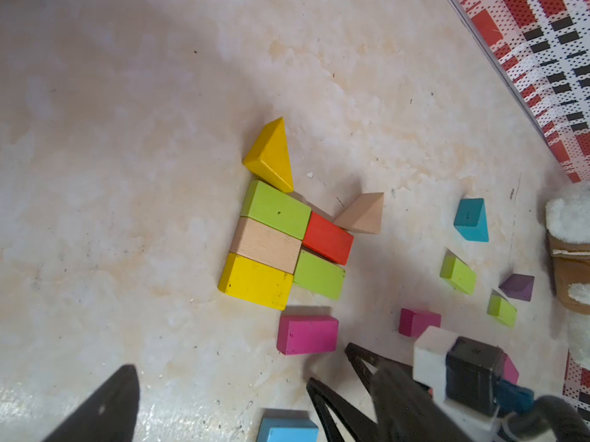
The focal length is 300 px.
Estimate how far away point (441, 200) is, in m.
0.402
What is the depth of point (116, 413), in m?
0.081
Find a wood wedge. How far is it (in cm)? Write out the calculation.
Position in the image: (362, 213)
Endpoints: (342, 210), (382, 214)
Span in pixels = √((382 - 342)² + (214 - 210)²) = 40 px
Actual span ≈ 3.8 cm
Distance = focal length × actual span / span in pixels = 300 × 3.8 / 40 = 28.5 cm
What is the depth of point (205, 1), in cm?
23.7
